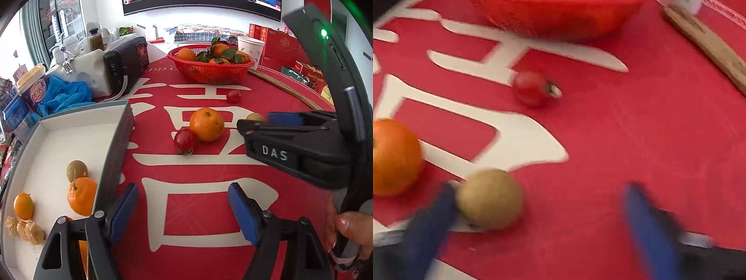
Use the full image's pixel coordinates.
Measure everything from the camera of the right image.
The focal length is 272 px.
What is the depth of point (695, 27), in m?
0.20
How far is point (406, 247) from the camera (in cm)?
6.8
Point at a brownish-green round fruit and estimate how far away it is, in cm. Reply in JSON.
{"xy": [489, 199], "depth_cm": 10.0}
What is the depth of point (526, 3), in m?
0.14
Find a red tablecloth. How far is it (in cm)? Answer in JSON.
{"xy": [649, 147], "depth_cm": 13.7}
